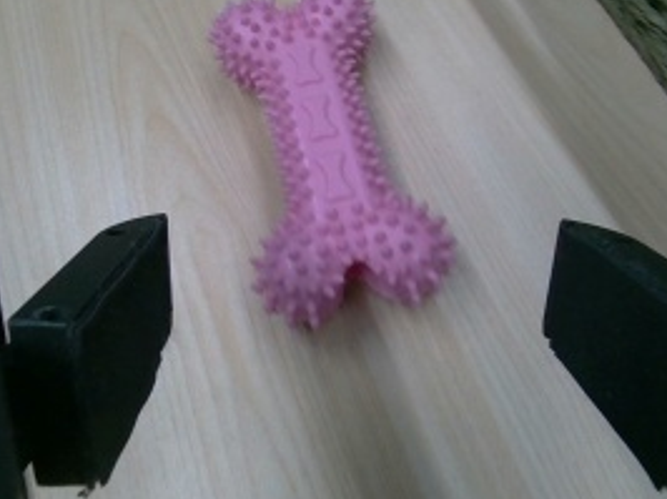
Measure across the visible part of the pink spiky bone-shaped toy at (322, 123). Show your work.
Actual size ~ 9.5 cm
Opposite edges: (296, 5), (357, 276)
Size in pixels = sqrt((357 - 296)**2 + (276 - 5)**2) = 278 px
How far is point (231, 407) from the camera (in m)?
0.166
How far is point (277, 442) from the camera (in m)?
0.161
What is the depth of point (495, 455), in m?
0.154
